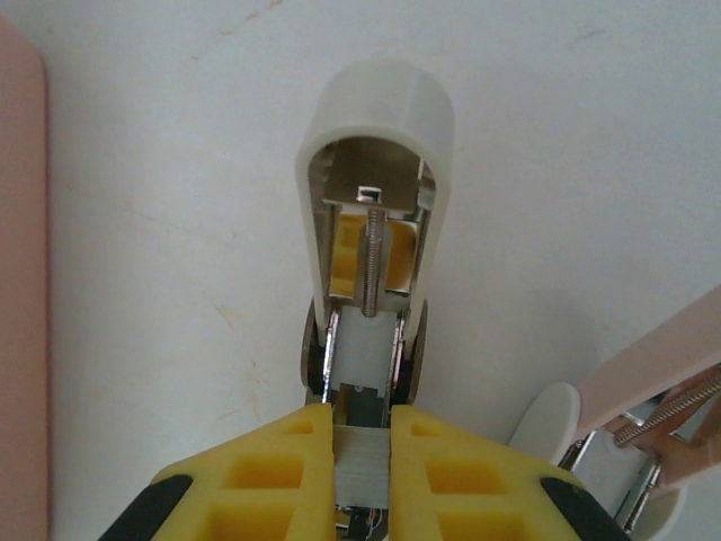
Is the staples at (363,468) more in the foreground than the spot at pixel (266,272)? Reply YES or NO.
YES

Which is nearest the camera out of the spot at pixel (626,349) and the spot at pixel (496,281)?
spot at pixel (626,349)

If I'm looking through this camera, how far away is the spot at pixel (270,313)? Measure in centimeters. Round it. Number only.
13

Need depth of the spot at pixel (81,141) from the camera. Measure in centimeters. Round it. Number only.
14

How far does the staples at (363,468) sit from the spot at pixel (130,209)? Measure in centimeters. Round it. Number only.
10

